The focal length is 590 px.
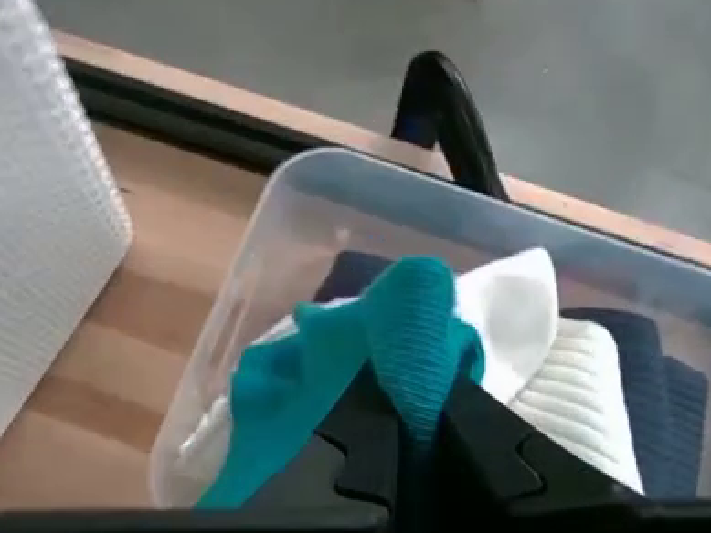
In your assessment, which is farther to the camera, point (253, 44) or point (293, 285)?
point (253, 44)

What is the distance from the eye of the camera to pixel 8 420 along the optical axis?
245 millimetres

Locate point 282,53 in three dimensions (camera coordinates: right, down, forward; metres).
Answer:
(-0.169, -0.490, 1.372)

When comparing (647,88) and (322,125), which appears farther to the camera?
(647,88)

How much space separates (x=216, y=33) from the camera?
4.507 ft

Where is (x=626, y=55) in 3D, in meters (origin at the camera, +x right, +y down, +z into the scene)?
(0.674, -0.526, 1.483)

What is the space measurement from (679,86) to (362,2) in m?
0.807

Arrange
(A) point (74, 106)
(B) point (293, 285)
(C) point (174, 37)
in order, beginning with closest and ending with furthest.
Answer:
1. (A) point (74, 106)
2. (B) point (293, 285)
3. (C) point (174, 37)

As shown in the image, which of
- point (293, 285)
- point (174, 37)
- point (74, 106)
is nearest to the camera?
point (74, 106)

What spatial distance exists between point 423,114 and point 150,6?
1302 mm

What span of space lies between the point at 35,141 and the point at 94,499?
0.492 ft

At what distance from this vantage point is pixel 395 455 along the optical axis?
6.8 centimetres

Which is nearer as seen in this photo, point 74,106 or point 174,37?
point 74,106

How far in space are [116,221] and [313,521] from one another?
0.253 m

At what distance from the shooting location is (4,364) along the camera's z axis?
0.732 ft

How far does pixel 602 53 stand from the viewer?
4.845 ft

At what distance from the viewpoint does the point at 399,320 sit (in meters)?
0.091

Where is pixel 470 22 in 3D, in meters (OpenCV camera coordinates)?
(0.283, -0.599, 1.466)

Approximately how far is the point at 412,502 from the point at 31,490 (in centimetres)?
22.6

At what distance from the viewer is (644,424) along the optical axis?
223 millimetres

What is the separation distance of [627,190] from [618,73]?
32.5 centimetres

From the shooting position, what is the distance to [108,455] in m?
0.252

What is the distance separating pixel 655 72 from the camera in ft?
4.843
